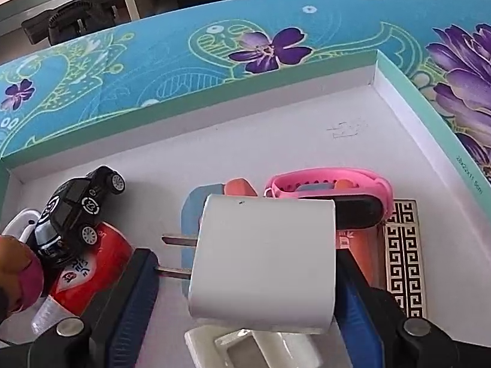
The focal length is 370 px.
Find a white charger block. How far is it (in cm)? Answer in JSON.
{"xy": [265, 259], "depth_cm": 10.3}
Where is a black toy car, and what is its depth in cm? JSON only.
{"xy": [66, 230], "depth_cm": 17.2}
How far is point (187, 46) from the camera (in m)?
0.314
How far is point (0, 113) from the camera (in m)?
0.303
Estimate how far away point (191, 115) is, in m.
0.247
